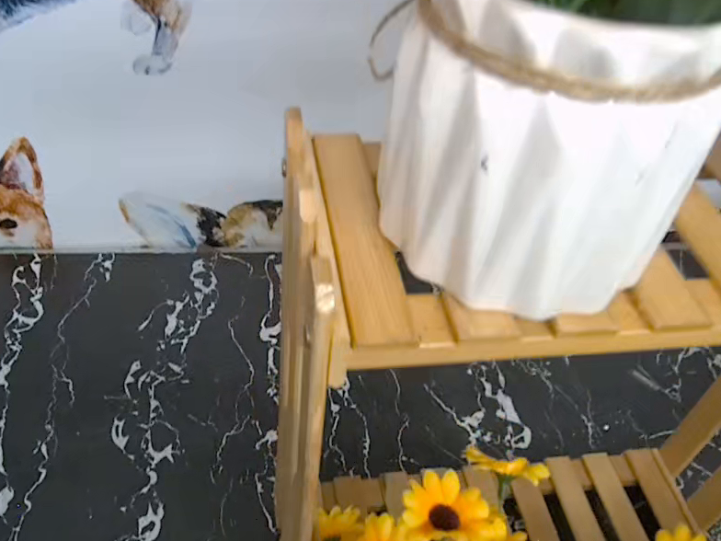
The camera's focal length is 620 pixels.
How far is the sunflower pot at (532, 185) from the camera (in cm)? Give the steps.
Real size ≈ 8.0 cm
Opposite edges: (391, 99), (699, 168)
Size in pixels = √((699 - 391)² + (168 - 99)²) = 316 px
Depth = focal length × real size / size in pixels = 620 × 8.0 / 316 = 15.7 cm
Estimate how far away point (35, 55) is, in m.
0.496
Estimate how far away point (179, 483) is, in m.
0.447
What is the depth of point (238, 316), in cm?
55.4
